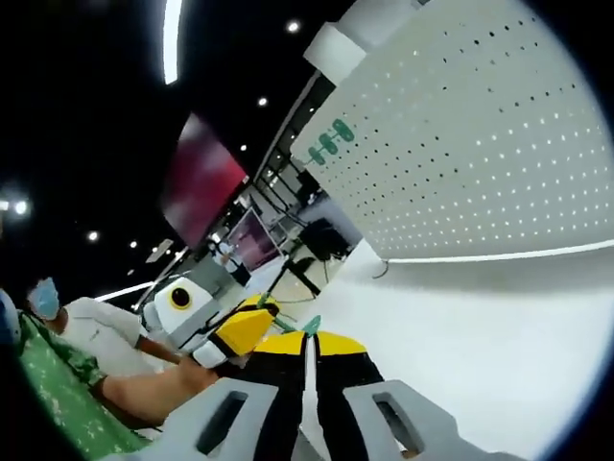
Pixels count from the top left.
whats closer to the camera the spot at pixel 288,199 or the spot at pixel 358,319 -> The spot at pixel 358,319
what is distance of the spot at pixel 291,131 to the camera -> Around 429.0 centimeters
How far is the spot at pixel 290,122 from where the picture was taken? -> Around 411.4 centimeters
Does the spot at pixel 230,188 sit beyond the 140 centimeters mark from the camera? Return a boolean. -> False
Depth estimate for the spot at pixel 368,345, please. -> Around 33.1 centimeters
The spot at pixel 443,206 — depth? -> Around 27.0 centimeters
